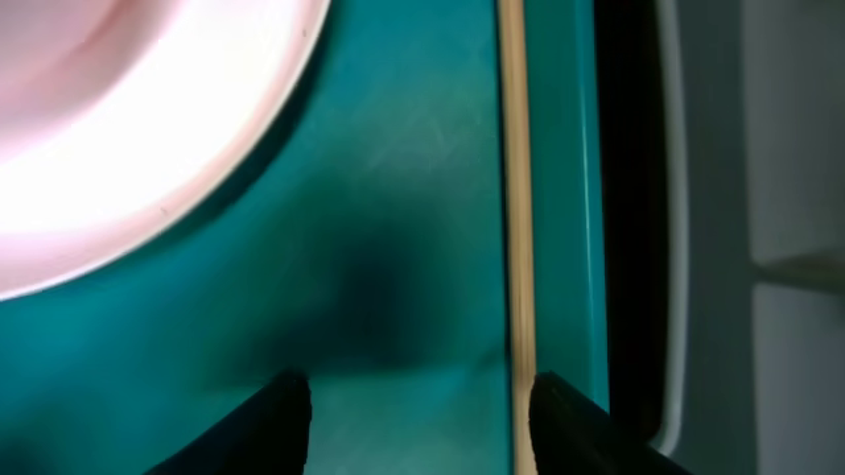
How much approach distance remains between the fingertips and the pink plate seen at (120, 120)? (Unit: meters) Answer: 0.038 m
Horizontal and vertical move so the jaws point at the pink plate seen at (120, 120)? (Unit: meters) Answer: 0.076 m left; 0.053 m up
